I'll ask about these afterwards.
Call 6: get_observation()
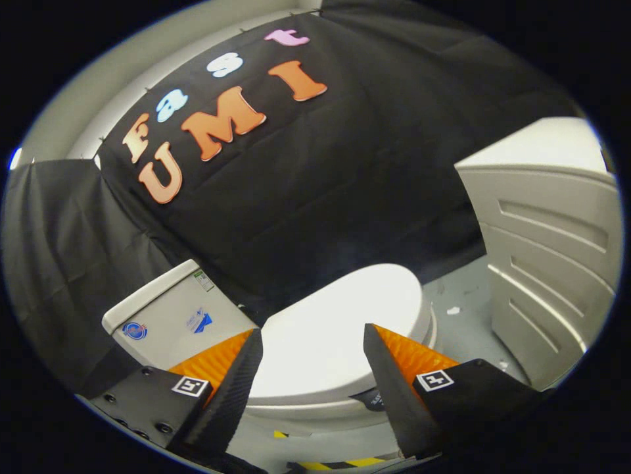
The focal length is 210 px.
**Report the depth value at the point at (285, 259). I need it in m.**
1.238 m

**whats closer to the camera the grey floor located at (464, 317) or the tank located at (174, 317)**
The tank

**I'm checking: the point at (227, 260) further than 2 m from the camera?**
Nope

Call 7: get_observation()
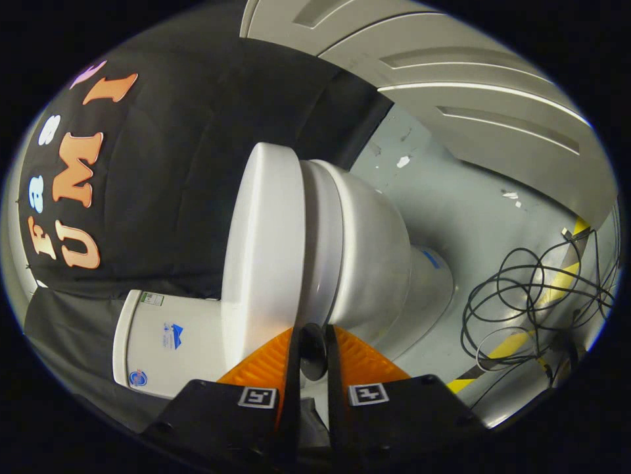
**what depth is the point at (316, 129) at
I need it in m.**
1.007 m

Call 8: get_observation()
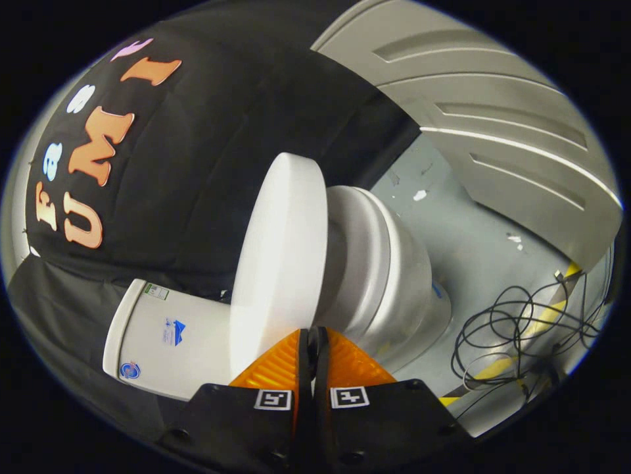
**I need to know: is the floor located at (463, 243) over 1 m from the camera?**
Nope

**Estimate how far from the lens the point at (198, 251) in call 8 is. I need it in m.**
1.106 m

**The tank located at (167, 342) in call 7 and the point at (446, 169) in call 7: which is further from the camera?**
The point at (446, 169) in call 7

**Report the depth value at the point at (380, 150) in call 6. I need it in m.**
0.971 m

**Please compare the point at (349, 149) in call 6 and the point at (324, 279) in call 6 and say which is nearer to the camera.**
The point at (349, 149) in call 6

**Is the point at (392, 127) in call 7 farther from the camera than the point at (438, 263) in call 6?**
Nope

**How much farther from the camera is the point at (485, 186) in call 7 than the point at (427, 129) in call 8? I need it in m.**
0.135 m

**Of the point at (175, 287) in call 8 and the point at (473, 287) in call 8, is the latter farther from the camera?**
Nope

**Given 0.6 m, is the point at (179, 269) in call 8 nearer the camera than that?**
Nope

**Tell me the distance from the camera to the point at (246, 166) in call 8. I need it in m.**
0.949 m

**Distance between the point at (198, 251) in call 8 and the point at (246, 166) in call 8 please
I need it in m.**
0.626 m

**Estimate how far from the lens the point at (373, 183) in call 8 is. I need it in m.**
1.258 m

